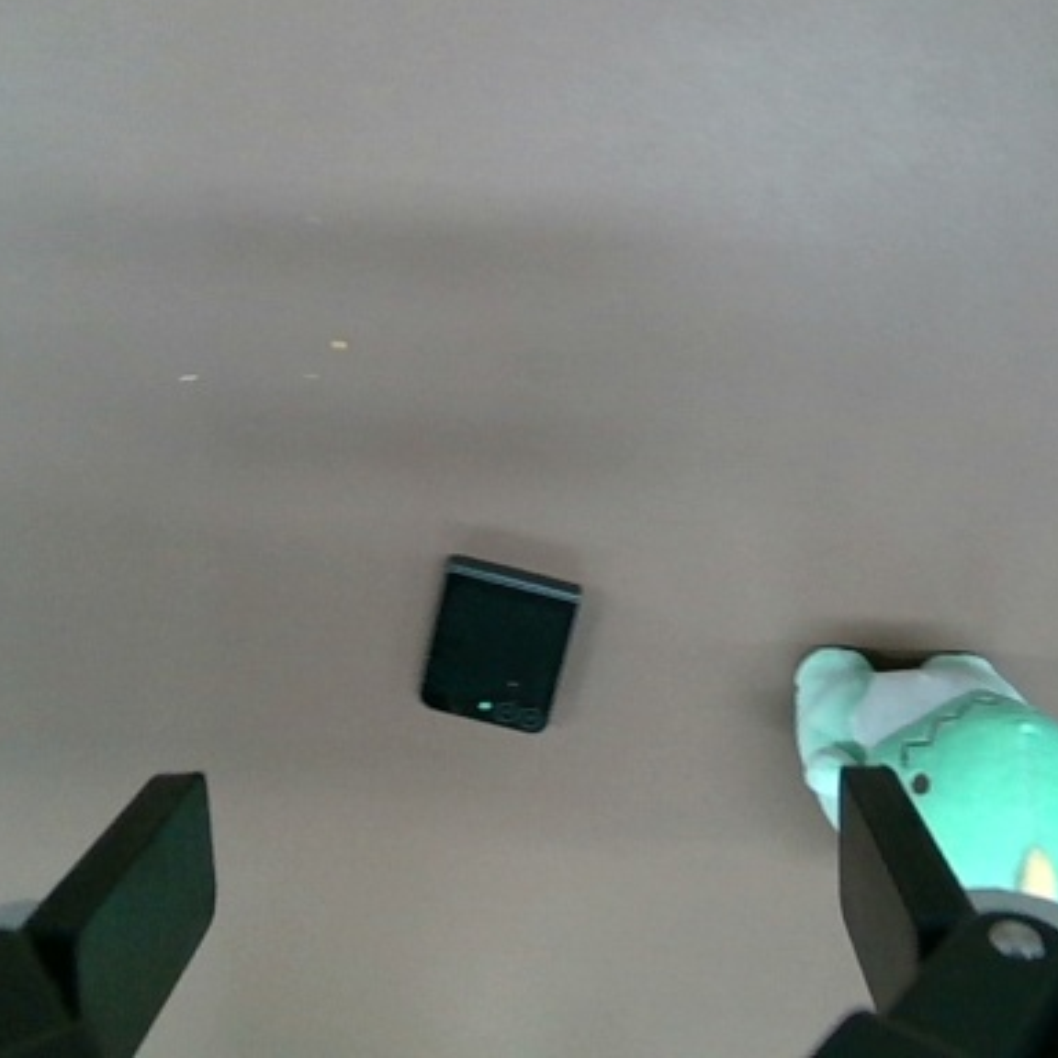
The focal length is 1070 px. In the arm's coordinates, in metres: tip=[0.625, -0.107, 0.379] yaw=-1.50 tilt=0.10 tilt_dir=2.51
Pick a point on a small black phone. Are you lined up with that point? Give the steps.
Small black phone: pixel (500, 637)
Where the gripper would land: (615, 375)
Offset right in the image ≈ -0.061 m
Offset up in the image ≈ -0.138 m
Image right, in the arm's axes = (cos(yaw), sin(yaw)) = (cos(-1.50), sin(-1.50)) = (0.071, -0.997)
Image up, in the arm's axes = (-sin(yaw), cos(yaw)) = (0.997, 0.071)
Move = offset right * image right + offset up * image up = -0.061 * (0.071, -0.997) + (-0.138) * (0.997, 0.071) = (-0.142, 0.051) m
New position = tip + move = (0.625, -0.107) + (-0.142, 0.051) = (0.483, -0.056) m
Distance to move = sqrt((-0.142)^2 + 0.051^2) = 0.151 m
Lined up (within 0.02 m)? 0.151 >= 0.02, so no
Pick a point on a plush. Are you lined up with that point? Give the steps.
Plush: pixel (1015, 797)
Where the gripper would land: (615, 375)
Offset right in the image ≈ 0.155 m
Offset up in the image ≈ -0.133 m
Image right, in the arm's axes = (cos(yaw), sin(yaw)) = (cos(-1.50), sin(-1.50)) = (0.071, -0.997)
Image up, in the arm's axes = (-sin(yaw), cos(yaw)) = (0.997, 0.071)
Move = offset right * image right + offset up * image up = 0.155 * (0.071, -0.997) + (-0.133) * (0.997, 0.071) = (-0.122, -0.164) m
New position = tip + move = (0.625, -0.107) + (-0.122, -0.164) = (0.503, -0.271) m
Distance to move = sqrt((-0.122)^2 + (-0.164)^2) = 0.204 m
Lined up (within 0.02 m)? 0.204 >= 0.02, so no
